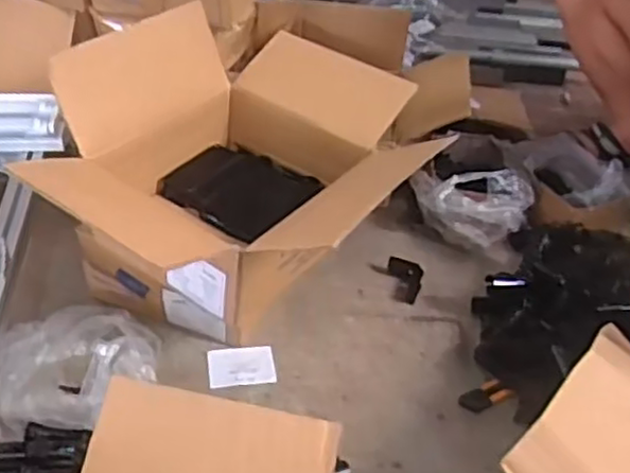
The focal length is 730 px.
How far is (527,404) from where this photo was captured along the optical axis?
3.324ft

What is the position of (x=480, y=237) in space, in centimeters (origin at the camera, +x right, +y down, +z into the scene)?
(29.2, 0.1, 128.7)

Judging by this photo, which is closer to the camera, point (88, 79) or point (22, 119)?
point (88, 79)

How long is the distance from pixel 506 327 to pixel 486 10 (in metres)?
1.214

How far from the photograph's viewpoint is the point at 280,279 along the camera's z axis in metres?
1.011

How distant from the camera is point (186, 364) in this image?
105.4cm

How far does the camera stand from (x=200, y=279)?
0.919m

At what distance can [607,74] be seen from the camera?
144.3 cm

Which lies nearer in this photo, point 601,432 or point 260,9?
point 601,432

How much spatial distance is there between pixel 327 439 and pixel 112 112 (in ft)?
1.767

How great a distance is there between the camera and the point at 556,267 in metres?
1.164

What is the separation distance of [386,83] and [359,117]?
0.242 ft

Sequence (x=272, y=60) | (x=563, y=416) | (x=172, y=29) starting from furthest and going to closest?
(x=272, y=60) > (x=172, y=29) > (x=563, y=416)

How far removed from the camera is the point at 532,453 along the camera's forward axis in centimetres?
78.4

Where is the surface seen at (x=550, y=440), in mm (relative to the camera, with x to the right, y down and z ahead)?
(257, 222, 796)

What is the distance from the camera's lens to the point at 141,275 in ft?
3.482

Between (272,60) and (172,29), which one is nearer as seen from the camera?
(172,29)

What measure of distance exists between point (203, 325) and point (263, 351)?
98mm

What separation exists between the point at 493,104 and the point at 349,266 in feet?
2.081

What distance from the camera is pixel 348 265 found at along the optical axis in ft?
4.122

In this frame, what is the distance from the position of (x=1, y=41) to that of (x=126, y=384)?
88.7cm

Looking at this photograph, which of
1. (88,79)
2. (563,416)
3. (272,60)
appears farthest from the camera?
(272,60)

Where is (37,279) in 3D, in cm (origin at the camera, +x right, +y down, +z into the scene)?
(-44.5, 6.9, 115.4)
